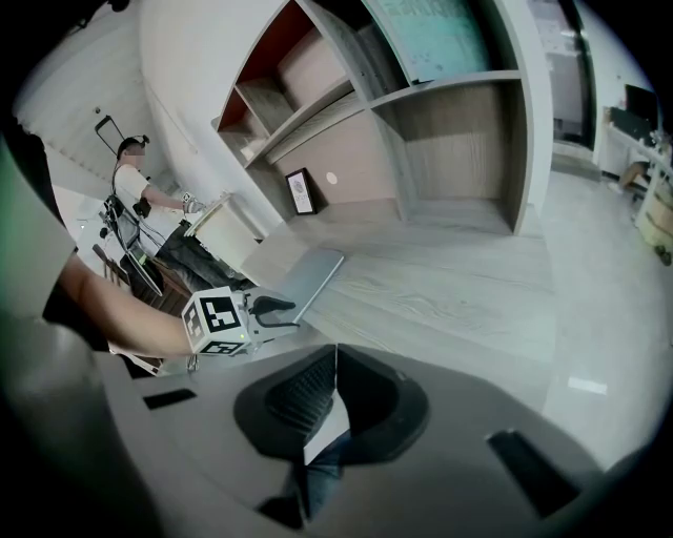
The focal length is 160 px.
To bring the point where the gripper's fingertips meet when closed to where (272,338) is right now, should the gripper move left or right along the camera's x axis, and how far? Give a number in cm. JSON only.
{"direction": "left", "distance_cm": 11.0}

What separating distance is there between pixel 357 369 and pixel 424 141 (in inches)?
18.43

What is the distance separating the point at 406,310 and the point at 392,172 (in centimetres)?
27.5

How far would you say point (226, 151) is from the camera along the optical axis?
0.767 metres

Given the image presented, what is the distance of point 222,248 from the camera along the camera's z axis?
3.311 ft

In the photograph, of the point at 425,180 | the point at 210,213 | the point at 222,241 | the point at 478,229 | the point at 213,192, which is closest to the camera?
the point at 478,229

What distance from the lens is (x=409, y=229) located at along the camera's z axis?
0.361m

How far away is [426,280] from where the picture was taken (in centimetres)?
26.2

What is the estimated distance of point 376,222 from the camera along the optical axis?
1.450 feet

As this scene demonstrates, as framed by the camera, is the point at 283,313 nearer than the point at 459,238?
No

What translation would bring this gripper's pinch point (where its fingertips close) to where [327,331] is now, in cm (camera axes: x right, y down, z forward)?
(-1.2, 6.9, 18.3)

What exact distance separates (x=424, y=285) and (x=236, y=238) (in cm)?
122.3

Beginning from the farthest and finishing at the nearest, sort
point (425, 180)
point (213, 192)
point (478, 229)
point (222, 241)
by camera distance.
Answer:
point (213, 192), point (222, 241), point (425, 180), point (478, 229)

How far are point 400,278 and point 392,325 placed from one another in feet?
0.301

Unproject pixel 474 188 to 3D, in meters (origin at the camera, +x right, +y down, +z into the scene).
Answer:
(0.349, -0.202, 0.303)

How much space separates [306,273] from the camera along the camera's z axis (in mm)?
423

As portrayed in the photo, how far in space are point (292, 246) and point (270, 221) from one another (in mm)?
844

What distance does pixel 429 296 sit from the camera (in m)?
0.241

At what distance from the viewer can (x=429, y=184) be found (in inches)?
14.82

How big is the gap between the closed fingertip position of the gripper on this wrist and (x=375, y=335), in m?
0.164

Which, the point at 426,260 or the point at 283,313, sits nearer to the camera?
the point at 426,260

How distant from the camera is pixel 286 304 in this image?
331mm

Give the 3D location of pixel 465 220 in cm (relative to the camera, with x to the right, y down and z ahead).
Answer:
(29.2, -10.9, 29.7)

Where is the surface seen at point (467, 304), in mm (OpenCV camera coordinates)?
(200, 56, 201)

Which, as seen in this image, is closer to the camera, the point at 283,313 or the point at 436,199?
the point at 283,313

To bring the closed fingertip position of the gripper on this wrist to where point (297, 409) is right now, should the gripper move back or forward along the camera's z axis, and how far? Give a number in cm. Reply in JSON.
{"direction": "back", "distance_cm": 4.1}

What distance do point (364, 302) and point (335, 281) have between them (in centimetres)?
9.6
